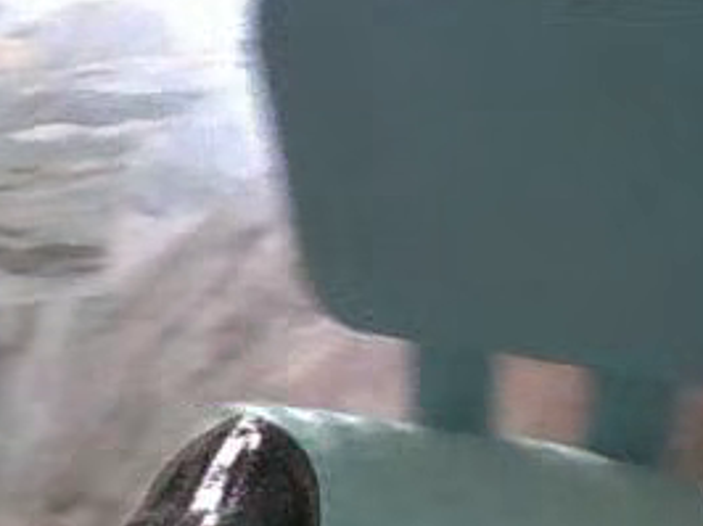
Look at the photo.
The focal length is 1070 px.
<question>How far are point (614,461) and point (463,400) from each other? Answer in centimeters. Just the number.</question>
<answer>9</answer>
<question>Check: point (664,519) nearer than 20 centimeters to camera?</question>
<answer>no</answer>
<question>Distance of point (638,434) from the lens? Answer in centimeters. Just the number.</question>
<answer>51</answer>
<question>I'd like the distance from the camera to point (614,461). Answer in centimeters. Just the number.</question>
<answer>48</answer>
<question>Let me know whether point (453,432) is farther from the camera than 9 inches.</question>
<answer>yes</answer>
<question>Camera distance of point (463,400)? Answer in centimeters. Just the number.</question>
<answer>55</answer>
